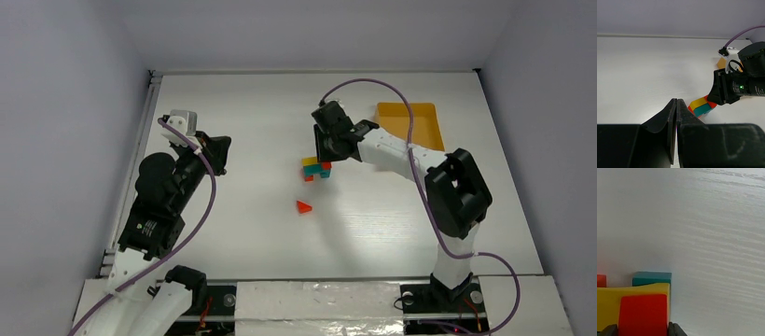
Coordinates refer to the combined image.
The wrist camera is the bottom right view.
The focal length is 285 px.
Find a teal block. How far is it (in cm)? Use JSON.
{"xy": [652, 277], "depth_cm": 19.0}
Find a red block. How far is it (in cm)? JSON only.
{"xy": [643, 324], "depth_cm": 15.2}
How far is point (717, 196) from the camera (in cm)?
18.9
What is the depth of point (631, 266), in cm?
20.6
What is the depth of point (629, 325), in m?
0.152
